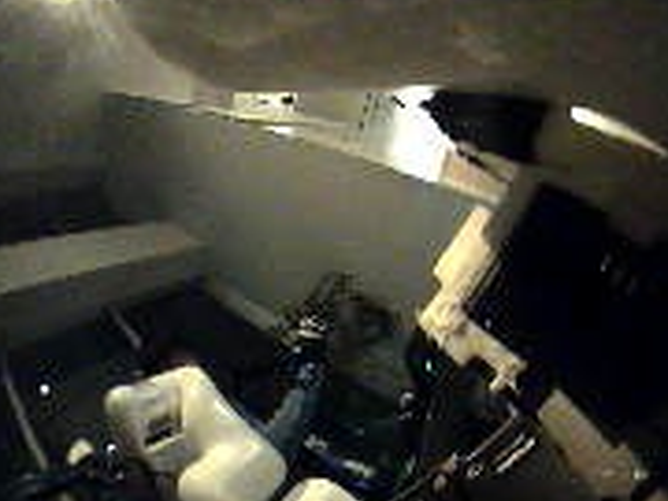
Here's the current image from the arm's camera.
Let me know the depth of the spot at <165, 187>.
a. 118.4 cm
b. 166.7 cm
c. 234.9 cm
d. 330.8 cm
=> d
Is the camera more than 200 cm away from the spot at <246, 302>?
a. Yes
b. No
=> a
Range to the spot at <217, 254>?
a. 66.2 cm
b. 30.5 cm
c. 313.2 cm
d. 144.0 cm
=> c
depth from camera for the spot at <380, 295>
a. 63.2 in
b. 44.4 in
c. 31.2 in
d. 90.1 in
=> d
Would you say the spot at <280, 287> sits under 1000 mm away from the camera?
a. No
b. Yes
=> a
